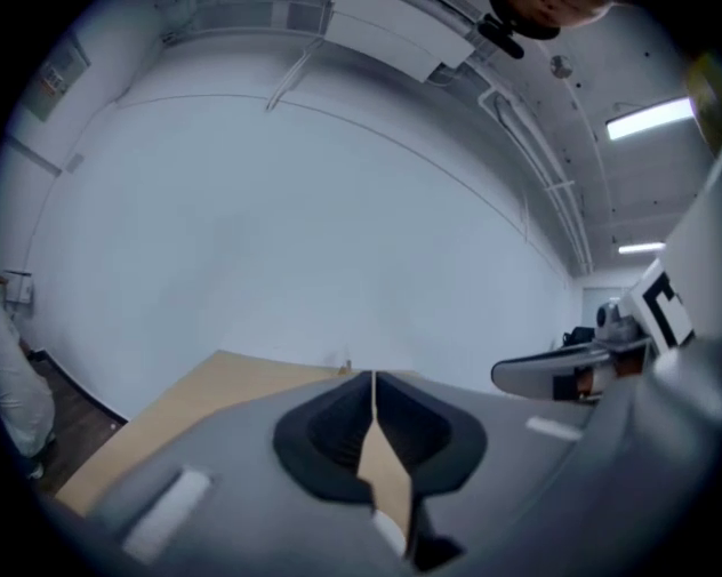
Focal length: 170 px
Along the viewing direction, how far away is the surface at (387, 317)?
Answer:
824 mm
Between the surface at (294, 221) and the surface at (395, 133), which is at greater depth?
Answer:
the surface at (395, 133)
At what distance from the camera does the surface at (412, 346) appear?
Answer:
875 mm
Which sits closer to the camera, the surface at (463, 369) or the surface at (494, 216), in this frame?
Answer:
the surface at (463, 369)
